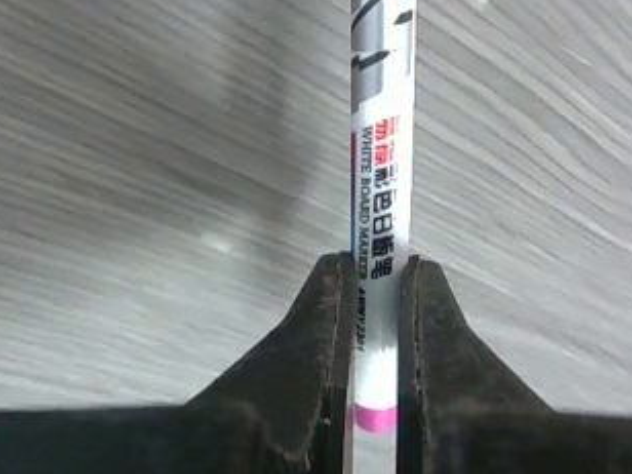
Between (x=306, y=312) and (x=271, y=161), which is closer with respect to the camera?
(x=306, y=312)

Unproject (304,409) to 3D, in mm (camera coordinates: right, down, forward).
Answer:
(-1, 17, 80)

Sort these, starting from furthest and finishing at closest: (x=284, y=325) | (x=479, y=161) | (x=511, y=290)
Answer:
(x=511, y=290), (x=479, y=161), (x=284, y=325)

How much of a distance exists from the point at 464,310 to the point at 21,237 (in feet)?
0.353

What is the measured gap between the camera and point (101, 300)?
0.506 feet

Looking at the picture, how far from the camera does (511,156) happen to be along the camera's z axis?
0.186 m

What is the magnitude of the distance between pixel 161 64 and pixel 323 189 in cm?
4.4

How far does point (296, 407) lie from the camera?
81mm

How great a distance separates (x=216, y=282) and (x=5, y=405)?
4.4 cm

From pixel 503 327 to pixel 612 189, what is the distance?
0.046 metres

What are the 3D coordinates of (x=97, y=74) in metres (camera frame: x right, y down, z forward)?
(-0.036, -0.027, 0.135)

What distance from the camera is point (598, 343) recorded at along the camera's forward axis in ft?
0.770

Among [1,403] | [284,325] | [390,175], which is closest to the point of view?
[284,325]

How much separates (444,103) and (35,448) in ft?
0.475

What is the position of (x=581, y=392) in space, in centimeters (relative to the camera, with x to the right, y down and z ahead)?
(8.1, 4.7, 24.2)

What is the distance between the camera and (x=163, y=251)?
155 mm

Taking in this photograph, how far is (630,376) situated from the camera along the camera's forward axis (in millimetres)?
251

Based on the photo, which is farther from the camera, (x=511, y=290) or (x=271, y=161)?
(x=511, y=290)

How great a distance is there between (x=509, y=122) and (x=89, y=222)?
0.094m

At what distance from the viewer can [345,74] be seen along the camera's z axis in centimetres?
15.6

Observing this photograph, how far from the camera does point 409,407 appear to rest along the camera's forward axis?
0.083m

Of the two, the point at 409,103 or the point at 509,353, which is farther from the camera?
the point at 509,353

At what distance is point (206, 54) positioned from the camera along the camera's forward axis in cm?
14.1
